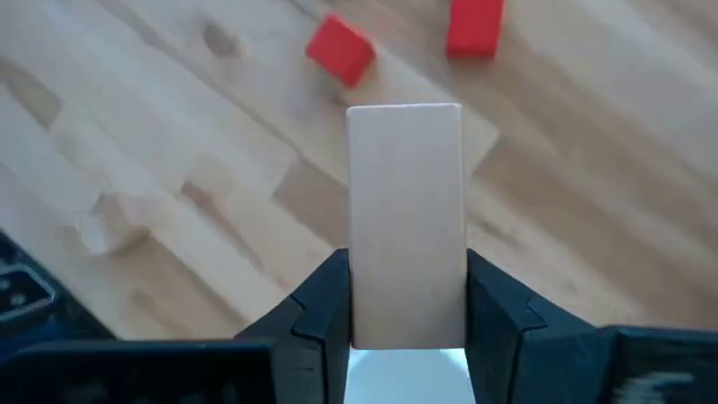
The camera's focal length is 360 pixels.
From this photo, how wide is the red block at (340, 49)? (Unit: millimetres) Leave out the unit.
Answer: 39
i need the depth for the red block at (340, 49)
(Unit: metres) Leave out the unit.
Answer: 0.222
